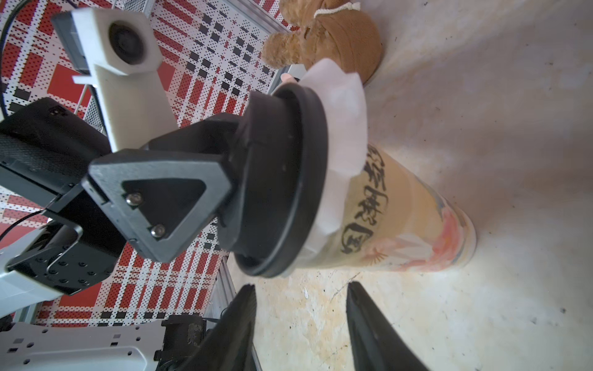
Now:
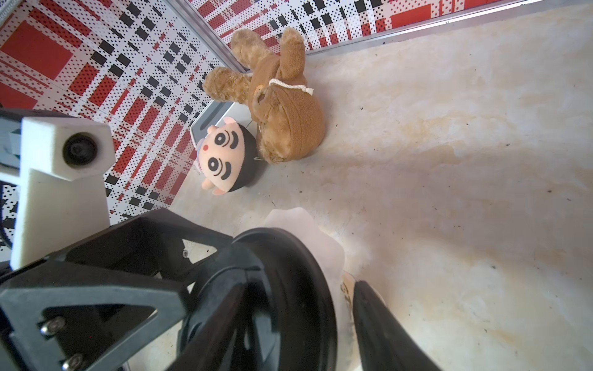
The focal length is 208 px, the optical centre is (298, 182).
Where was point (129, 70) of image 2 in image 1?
[211, 71]
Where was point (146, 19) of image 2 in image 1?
[216, 23]
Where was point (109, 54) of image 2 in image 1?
[196, 61]
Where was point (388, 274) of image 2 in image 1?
[476, 168]
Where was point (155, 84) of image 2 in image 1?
[230, 78]
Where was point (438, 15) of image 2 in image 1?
out of view
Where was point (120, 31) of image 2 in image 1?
[201, 40]
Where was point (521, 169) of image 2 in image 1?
out of view
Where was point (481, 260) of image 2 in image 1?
out of view
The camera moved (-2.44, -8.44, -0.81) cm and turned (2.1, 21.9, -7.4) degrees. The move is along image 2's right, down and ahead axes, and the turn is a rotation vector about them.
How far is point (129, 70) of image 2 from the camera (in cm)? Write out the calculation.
In image 1: (211, 71)
Lens distortion: small, but non-square pixels can throw off triangulation
Depth by eye ≈ 52.0 cm
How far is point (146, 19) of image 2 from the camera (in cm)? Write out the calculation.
In image 1: (216, 23)
Lens distortion: small, but non-square pixels can throw off triangulation
Depth by eye ≈ 52.5 cm
